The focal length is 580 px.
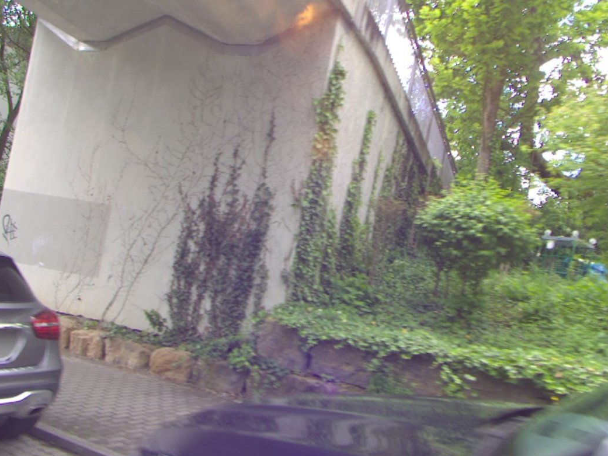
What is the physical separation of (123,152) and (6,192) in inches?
101

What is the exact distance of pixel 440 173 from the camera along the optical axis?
587 inches

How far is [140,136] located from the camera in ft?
29.8

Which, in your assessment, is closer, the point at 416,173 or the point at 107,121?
the point at 107,121

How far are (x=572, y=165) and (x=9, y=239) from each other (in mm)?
8756

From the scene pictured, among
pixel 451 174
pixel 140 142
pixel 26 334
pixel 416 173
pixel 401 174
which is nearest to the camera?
pixel 26 334

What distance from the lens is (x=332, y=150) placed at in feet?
27.5

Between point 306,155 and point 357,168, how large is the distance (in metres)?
1.71

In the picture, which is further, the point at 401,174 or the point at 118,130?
the point at 401,174

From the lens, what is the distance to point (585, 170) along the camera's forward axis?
6.60 metres

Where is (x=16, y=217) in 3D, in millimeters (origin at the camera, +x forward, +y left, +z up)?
(9866, 4902, 164)

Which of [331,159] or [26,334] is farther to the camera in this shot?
[331,159]

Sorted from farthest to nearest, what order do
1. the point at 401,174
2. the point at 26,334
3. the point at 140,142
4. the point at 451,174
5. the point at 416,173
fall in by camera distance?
the point at 451,174 → the point at 416,173 → the point at 401,174 → the point at 140,142 → the point at 26,334

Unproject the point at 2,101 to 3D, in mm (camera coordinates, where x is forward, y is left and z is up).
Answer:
(18158, 9288, 3720)

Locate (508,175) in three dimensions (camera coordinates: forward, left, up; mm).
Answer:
(14326, -5025, 1216)

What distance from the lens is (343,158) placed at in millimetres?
8861

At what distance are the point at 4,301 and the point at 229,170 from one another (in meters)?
4.76

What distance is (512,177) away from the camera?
1466cm

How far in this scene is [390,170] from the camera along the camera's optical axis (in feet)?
35.9

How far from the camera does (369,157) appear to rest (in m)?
9.94

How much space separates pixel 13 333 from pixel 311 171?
4.71 m

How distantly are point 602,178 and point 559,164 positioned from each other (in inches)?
28.5

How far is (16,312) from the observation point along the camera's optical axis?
12.5ft
